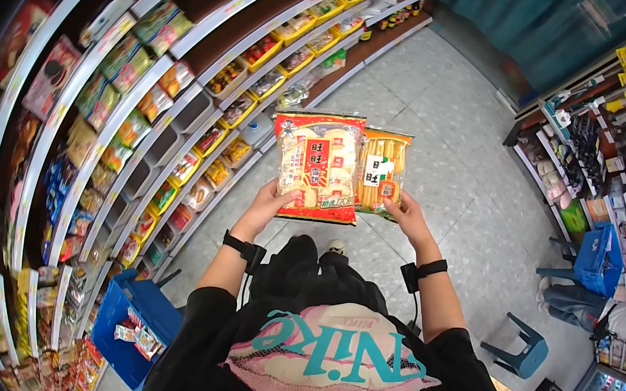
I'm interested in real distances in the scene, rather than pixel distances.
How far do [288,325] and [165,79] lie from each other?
736mm

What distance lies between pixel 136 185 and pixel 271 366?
949 millimetres

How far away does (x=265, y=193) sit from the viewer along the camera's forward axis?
513mm

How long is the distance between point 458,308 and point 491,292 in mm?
1439

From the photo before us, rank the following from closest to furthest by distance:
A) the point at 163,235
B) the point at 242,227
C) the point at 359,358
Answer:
the point at 359,358 → the point at 242,227 → the point at 163,235

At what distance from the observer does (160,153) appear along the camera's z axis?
0.944 m

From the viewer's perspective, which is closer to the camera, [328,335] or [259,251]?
[328,335]

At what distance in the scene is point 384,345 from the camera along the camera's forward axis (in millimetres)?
263

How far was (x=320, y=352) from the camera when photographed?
0.243 metres

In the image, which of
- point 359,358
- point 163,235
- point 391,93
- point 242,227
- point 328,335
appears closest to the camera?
point 359,358

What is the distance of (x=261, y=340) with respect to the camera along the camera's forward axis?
255 millimetres

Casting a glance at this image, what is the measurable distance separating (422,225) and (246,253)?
382 mm

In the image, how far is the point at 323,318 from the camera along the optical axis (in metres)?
0.311

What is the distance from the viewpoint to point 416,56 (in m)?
1.480

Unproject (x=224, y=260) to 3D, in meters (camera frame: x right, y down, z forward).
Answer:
(-0.169, 0.122, 0.426)

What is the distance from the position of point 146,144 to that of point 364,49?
1.448 m

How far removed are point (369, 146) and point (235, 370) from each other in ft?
1.605

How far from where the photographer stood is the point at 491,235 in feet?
4.330

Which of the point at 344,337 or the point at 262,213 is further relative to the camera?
the point at 262,213

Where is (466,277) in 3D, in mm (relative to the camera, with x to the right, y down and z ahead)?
(1033, 546, 1323)

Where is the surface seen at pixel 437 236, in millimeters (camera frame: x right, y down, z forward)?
(791, 254, 1376)

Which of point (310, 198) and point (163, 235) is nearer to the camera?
point (310, 198)

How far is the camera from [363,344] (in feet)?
0.868
